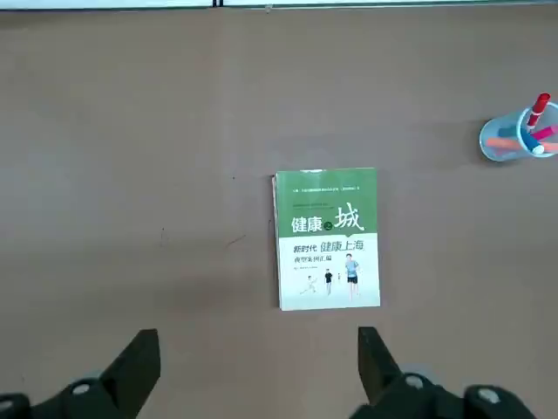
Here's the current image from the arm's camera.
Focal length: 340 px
After a 68 cm push forward along its pointing axis, is the end effector still shy of the book seen at 326,209? (Y/N) Answer: N
Checking alignment with the book seen at 326,209: does the arm go left or right? Answer: right
